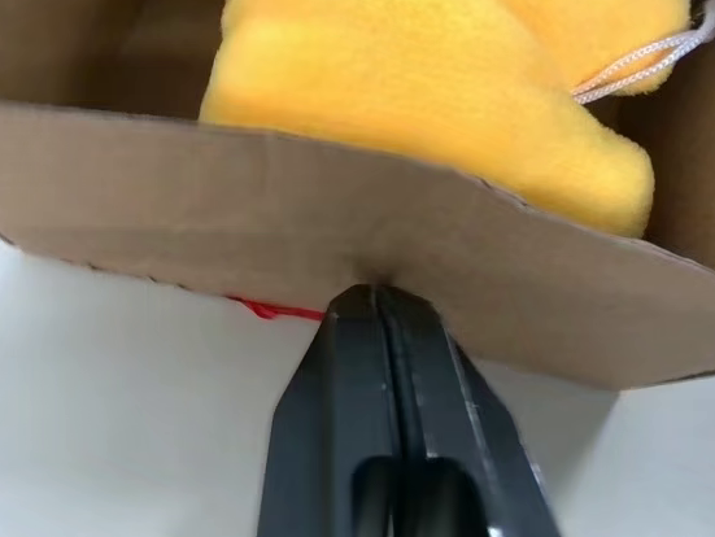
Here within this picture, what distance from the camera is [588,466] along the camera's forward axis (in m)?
0.124

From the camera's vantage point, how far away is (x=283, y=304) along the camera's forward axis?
113 mm

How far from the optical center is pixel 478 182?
0.206 ft

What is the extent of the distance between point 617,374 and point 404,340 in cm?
7.3

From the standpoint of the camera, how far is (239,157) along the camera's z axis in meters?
0.065

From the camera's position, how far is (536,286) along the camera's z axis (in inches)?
3.24

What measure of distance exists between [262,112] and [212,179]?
1.8 cm

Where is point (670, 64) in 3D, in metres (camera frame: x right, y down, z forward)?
(0.071, -0.047, 0.118)

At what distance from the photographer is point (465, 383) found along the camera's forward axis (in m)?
0.065

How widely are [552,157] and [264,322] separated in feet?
0.232

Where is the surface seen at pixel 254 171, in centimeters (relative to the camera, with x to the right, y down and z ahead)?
(-1.4, -1.3, 6.8)

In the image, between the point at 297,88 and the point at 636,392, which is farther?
the point at 636,392

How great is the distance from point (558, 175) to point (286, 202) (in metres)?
0.051

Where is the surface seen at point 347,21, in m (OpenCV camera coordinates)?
(-0.002, -0.042, 0.085)

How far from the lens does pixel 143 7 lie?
152 millimetres

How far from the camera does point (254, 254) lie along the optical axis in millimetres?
93

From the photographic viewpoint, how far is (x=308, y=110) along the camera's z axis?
8.3cm

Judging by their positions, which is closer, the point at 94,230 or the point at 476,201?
the point at 476,201

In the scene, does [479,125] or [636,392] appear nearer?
[479,125]

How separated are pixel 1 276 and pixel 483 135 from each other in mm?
117

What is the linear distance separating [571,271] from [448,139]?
0.095 ft
